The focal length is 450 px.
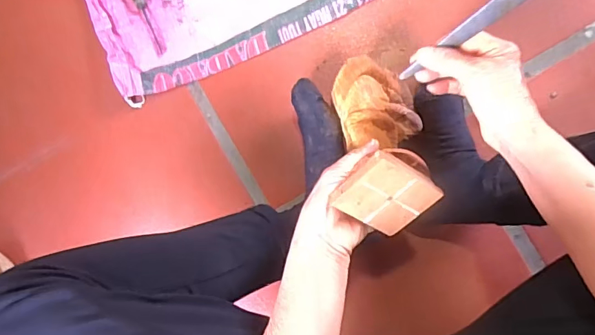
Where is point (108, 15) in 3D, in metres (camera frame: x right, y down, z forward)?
(-0.261, -0.211, 0.601)

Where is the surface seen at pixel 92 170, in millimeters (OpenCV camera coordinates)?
(-284, 4, 610)

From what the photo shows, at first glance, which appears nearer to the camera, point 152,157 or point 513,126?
point 513,126

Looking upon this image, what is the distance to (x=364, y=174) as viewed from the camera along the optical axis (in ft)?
1.345

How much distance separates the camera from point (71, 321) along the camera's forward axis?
348 mm

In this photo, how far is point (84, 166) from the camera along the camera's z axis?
61.0 centimetres

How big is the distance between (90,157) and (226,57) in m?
0.233

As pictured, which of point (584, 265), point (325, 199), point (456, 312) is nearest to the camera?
point (584, 265)

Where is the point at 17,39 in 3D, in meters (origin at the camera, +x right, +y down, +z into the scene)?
(-0.408, -0.187, 0.627)

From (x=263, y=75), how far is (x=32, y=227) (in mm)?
387

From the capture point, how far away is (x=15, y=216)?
0.623 m

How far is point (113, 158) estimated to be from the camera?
0.612 m

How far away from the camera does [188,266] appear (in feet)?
1.430

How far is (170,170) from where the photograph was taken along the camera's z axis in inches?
24.27

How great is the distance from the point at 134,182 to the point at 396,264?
367 mm

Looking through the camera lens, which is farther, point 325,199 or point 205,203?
point 205,203

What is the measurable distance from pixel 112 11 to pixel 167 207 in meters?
0.282

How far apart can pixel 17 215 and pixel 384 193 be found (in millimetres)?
519

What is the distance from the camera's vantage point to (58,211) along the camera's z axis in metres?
0.615

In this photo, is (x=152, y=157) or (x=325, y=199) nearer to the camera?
(x=325, y=199)

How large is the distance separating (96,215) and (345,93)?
37.4cm

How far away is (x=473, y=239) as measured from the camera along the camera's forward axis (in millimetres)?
574

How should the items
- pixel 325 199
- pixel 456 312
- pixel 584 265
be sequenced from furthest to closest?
pixel 456 312 > pixel 325 199 > pixel 584 265
